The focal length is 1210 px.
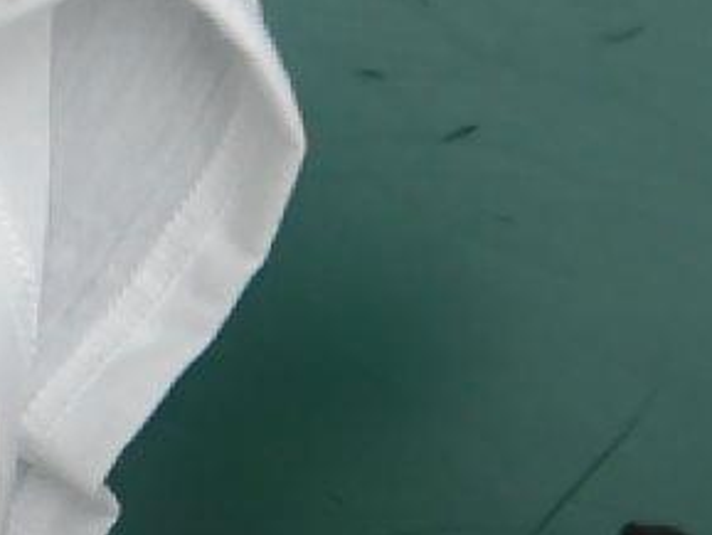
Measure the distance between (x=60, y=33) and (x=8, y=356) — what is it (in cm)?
5.6

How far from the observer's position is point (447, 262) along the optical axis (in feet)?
0.709

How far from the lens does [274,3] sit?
0.689 ft

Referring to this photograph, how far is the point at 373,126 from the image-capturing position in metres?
0.213

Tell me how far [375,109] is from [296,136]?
0.015m

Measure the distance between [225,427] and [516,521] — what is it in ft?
0.179

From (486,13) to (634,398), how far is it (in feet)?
0.237

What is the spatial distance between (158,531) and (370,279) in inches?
2.30

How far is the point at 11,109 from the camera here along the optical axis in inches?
7.95

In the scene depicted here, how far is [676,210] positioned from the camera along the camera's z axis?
0.723ft

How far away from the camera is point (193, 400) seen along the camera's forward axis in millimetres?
212

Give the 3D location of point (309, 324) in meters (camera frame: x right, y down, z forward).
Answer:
(-0.008, 0.010, 0.214)

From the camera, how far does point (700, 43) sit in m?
0.219

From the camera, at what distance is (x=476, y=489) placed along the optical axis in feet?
0.720

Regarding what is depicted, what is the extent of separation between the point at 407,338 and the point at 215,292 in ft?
0.115

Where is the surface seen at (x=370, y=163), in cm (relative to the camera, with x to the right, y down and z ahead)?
(0.2, -1.8, 21.4)

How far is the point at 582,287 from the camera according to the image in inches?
8.64

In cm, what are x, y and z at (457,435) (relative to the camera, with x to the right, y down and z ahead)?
(1.8, 3.0, 21.8)
